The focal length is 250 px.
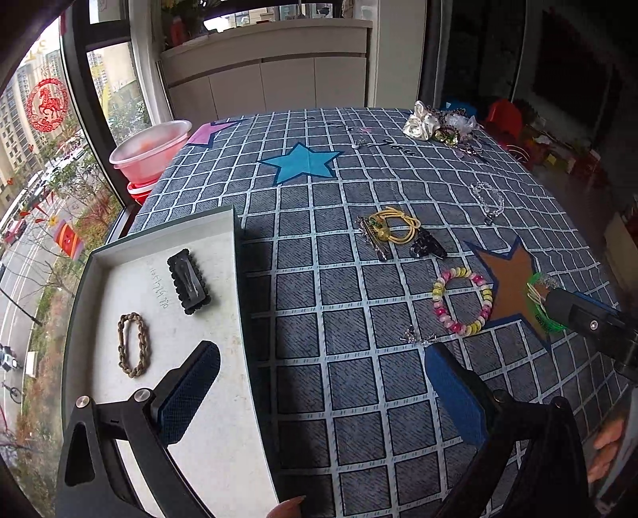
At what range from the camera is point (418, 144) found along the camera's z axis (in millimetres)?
383

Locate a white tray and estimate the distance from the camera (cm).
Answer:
(223, 399), 15.6 cm

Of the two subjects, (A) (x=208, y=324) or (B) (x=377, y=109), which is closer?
(A) (x=208, y=324)

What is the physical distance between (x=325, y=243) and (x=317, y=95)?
51.42 inches

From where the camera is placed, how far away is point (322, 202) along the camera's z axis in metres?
0.282

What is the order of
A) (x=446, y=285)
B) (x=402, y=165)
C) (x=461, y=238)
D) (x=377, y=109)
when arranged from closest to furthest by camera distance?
(x=446, y=285) < (x=461, y=238) < (x=402, y=165) < (x=377, y=109)

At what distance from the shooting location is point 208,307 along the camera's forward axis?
7.91 inches

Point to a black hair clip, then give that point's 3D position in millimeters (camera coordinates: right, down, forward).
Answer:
[188,281], at (-126, 8, 208)

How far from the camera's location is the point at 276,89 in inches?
41.79

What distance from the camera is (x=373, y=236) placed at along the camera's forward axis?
24.1 cm

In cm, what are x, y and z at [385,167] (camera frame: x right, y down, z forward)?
(9.3, -15.3, 32.8)

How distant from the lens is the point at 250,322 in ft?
0.631

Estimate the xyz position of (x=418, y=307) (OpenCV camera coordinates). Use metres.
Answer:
(0.083, 0.030, 0.200)

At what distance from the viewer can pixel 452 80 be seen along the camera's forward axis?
117.0 centimetres

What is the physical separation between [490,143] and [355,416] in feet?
2.115

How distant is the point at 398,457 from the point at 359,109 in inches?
25.56

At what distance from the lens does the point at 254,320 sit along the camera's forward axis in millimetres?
198

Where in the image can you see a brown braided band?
(134,345)

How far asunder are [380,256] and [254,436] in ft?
0.624

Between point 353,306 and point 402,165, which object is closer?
point 353,306
